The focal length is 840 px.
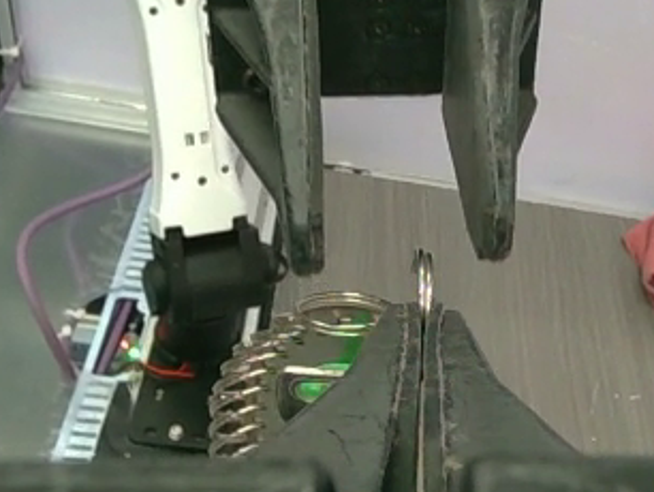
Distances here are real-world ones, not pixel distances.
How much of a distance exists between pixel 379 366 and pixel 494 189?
5.6 centimetres

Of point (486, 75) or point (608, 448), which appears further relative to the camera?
point (608, 448)

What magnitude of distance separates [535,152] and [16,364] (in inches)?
22.19

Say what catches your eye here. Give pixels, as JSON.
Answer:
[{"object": "coil", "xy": [259, 373]}, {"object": "thin metal ring", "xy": [426, 274]}]

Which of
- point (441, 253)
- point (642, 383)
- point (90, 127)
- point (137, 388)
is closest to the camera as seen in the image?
point (137, 388)

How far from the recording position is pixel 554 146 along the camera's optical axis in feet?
2.988

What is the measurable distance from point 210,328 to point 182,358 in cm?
3.9

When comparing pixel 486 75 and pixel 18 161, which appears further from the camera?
pixel 18 161

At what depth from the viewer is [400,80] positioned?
0.700 feet

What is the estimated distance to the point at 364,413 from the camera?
0.094m

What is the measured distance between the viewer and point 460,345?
4.65 inches

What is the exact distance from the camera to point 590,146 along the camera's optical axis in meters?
0.904

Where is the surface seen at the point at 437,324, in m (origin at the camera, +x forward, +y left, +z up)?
(0.129, -0.017, -0.012)

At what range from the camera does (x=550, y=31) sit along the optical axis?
812 millimetres

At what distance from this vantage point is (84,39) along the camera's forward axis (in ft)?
2.817

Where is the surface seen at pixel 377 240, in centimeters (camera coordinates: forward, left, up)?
(82.4, -5.1, 0.5)

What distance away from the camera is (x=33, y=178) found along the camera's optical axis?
0.820 metres

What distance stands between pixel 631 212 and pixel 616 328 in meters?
0.211
